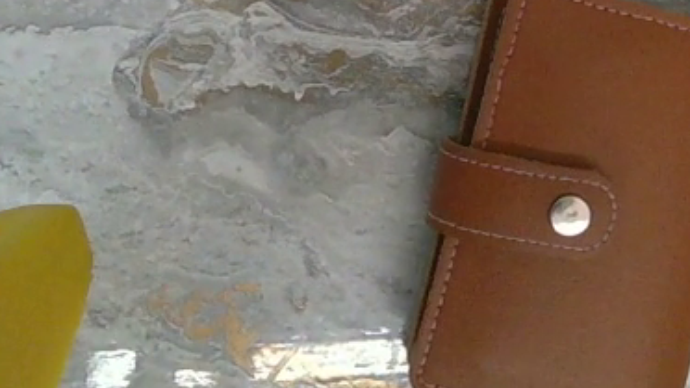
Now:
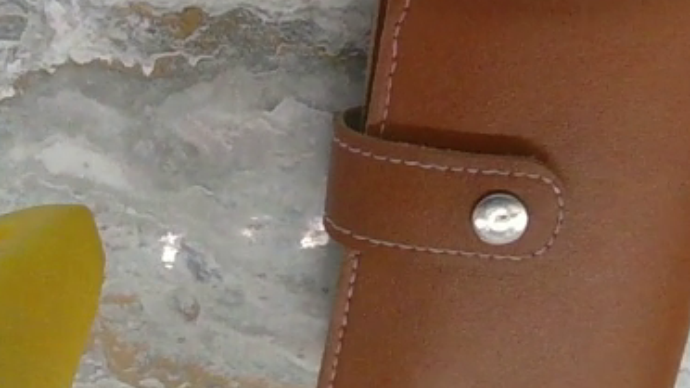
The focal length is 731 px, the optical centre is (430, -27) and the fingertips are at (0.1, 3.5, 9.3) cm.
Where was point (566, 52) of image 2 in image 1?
[620, 96]
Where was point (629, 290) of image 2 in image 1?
[658, 288]
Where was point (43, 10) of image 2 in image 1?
[228, 42]
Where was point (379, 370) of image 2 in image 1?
[465, 346]
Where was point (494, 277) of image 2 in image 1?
[561, 266]
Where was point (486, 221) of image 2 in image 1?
[560, 217]
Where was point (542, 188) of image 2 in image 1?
[601, 194]
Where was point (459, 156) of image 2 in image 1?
[542, 166]
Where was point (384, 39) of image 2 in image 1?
[490, 78]
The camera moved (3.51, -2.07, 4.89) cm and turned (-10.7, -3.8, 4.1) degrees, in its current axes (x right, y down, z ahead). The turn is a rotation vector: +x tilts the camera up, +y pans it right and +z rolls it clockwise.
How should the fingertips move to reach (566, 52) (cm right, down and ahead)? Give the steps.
In image 1: (620, 96)
Lens distortion: small
Without the rotation = (620, 96) rotated by (10.7, 3.8, -4.1) degrees = (674, -56)
Parallax in x = 674 - 566 = 108 px
Pixels from centre = 674 - 430 = 244 px
Depth = (focal length * move right - pixels from centre * move ahead) / parallax = (731 * 3.51 - 244 * 4.89) / 108 = (2565.81 - 1193.16) / 108 = 1372.65 / 108 = 12.7 cm
Right of the camera = (x - centre x) * depth / focal length = (566 - 430) * 12.7 / 731 = 2.4 cm
Down from the camera = (y - centre y) * depth / focal length = (52 - (-27)) * 12.7 / 731 = 1.4 cm
Offset = (right, down, depth) - fingertips = (2.4, 1.4, 12.7) - (0.1, 3.5, 9.3) = (2.3, -2.1, 3.4) cm
Would closing now pinch that exact spot? no
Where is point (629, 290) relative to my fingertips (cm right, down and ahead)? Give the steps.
In image 1: (658, 288)
Lens distortion: small
Without the rotation = (658, 288) rotated by (10.7, 3.8, -4.1) degrees = (714, 124)
Parallax in y = 124 - 290 = -166 px
Pixels from centre = 124 - (-27) = 151 px
Depth = (focal length * move down - pixels from centre * move ahead) / parallax = (731 * (-2.07) - 151 * 4.89) / (-166) = (-1513.17 - 738.39) / (-166) = -2251.56 / (-166) = 13.6 cm
Right of the camera = (x - centre x) * depth / focal length = (629 - 430) * 13.6 / 731 = 3.7 cm
Down from the camera = (y - centre y) * depth / focal length = (290 - (-27)) * 13.6 / 731 = 5.9 cm
Offset = (right, down, depth) - fingertips = (3.7, 5.9, 13.6) - (0.1, 3.5, 9.3) = (3.6, 2.4, 4.3) cm
Would closing now pinch that exact spot? no
